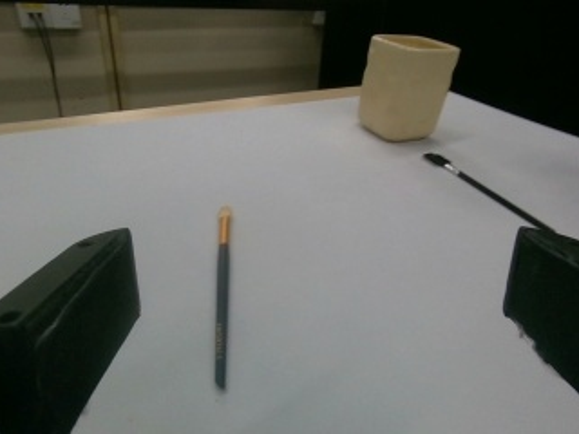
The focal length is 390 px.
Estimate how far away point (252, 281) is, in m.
0.261
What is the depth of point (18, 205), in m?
0.307
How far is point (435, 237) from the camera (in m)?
0.323
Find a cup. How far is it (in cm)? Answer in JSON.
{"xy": [411, 60], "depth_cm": 42.7}
